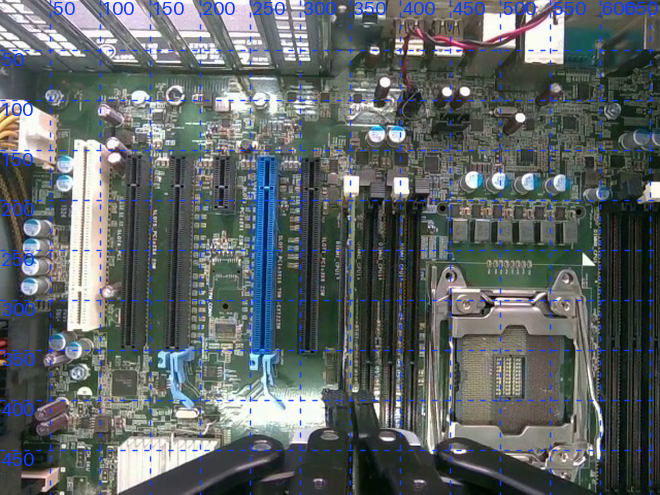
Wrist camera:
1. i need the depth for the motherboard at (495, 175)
~0.190 meters
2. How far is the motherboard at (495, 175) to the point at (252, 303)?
~0.130 meters
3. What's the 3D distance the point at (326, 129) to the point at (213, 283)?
~0.092 meters
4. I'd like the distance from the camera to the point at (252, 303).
~0.195 meters
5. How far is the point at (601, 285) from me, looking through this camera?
~0.196 meters
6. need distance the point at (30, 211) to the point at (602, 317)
~0.283 meters
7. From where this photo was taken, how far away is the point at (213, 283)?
~0.196 meters
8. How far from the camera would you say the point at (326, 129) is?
~0.198 meters
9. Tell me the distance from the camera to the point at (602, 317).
~0.195 meters
